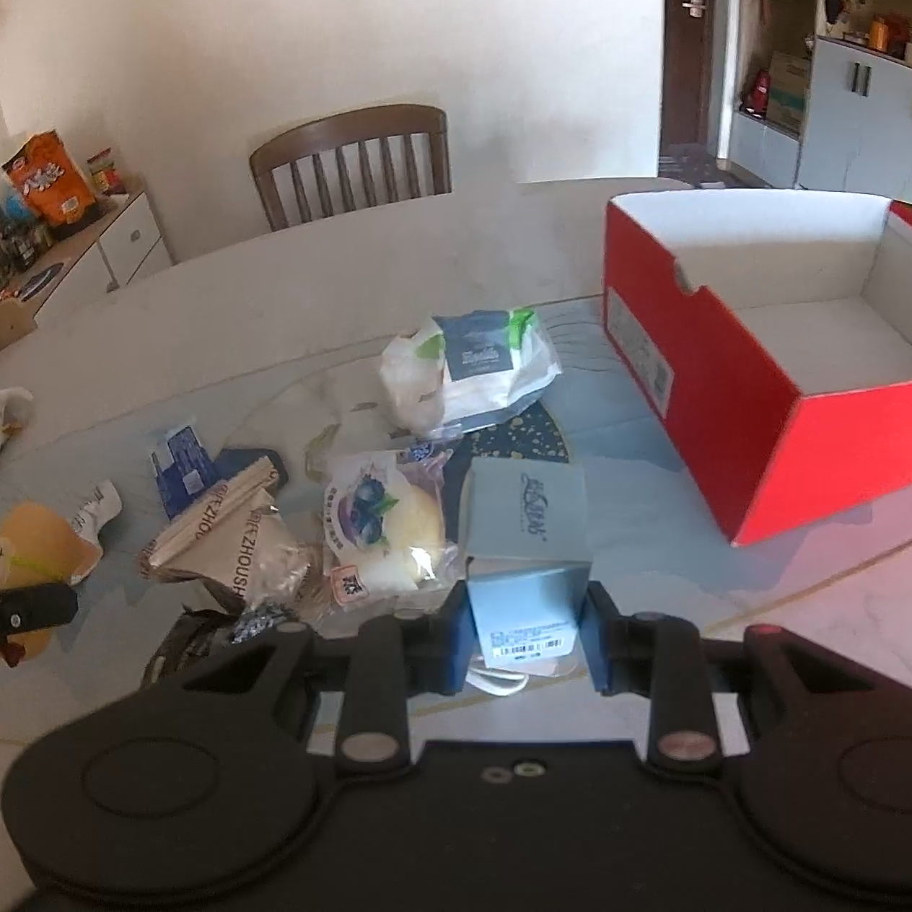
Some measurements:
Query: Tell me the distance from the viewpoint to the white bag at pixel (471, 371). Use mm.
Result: 331
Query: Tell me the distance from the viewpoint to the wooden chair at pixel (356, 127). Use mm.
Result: 977
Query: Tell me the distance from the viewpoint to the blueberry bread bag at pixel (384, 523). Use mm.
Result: 247
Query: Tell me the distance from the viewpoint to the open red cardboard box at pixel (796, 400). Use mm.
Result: 196
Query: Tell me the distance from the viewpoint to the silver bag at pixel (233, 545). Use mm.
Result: 231
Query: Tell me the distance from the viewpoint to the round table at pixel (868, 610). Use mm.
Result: 245
